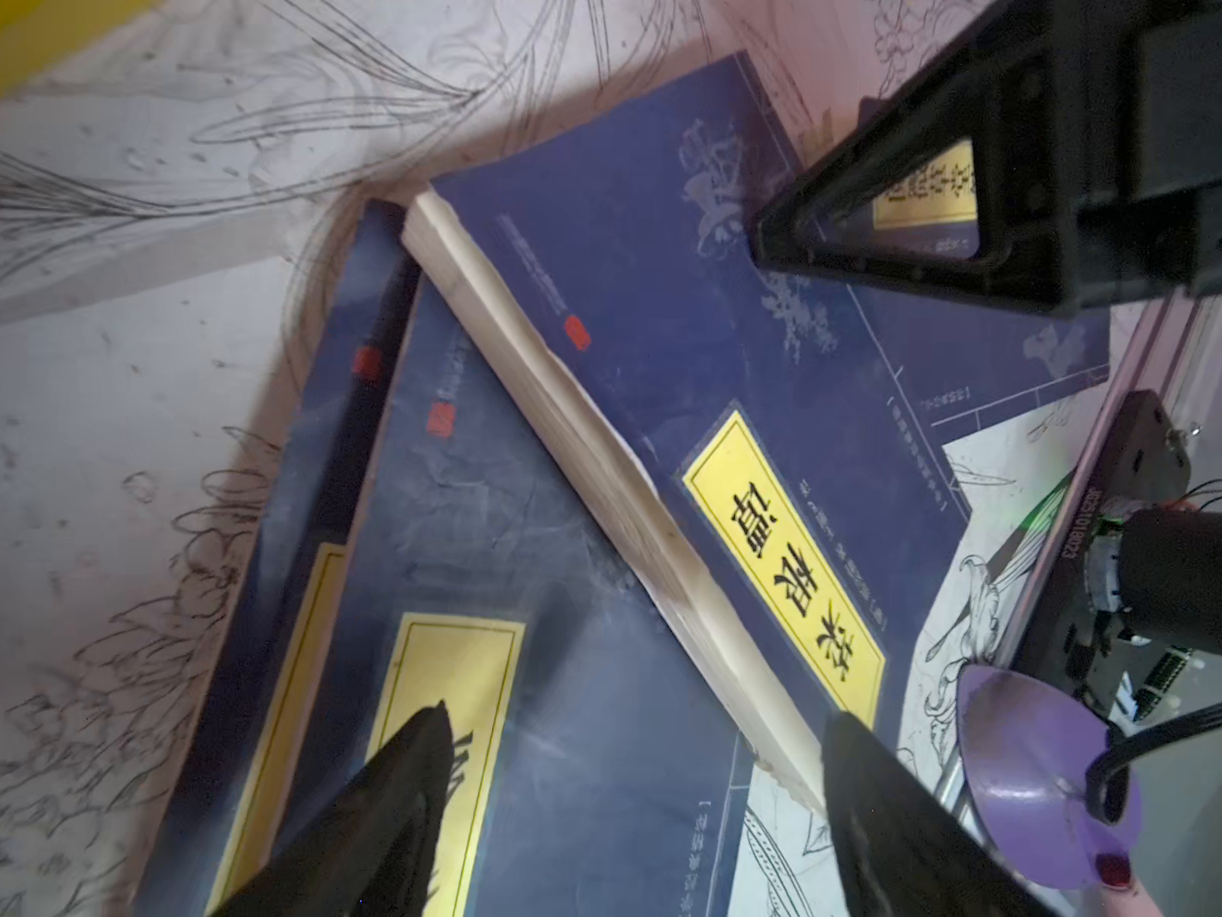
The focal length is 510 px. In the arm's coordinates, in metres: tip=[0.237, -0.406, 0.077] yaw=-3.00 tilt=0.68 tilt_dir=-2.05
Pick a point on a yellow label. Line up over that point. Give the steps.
Yellow label: at (783, 555)
Spot straight below the gripper: (558, 671)
Gap right in the image ≈ 0.065 m
Gap up in the image ≈ 0.025 m
Image right, in the arm's axes = (cos(yaw), sin(yaw)) = (cos(-3.00), sin(-3.00)) = (-0.990, -0.141)
Image up, in the arm's axes = (-sin(yaw), cos(yaw)) = (0.141, -0.990)
Move = gap right × image right + gap up × image up = 0.065 × (-0.990, -0.141) + 0.025 × (0.141, -0.990) = (-0.061, -0.034) m
New position = tip + move = (0.237, -0.406) + (-0.061, -0.034) = (0.176, -0.440) m
Length of the move = √((-0.061)² + (-0.034)²) = 0.070 m
Already lined up (within 0.02 m)? 0.070 ≥ 0.02, so no
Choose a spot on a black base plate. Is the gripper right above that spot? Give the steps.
Black base plate: at (1145, 452)
Spot straight below the gripper: (558, 671)
Gap right in the image ≈ 0.347 m
Gap up in the image ≈ 0.061 m
Image right, in the arm's axes = (cos(yaw), sin(yaw)) = (cos(-3.00), sin(-3.00)) = (-0.990, -0.141)
Image up, in the arm's axes = (-sin(yaw), cos(yaw)) = (0.141, -0.990)
Move = gap right × image right + gap up × image up = 0.347 × (-0.990, -0.141) + 0.061 × (0.141, -0.990) = (-0.335, -0.109) m
New position = tip + move = (0.237, -0.406) + (-0.335, -0.109) = (-0.098, -0.515) m
Length of the move = √((-0.335)² + (-0.109)²) = 0.352 m
Lined up (within 0.02 m)? 0.352 ≥ 0.02, so no
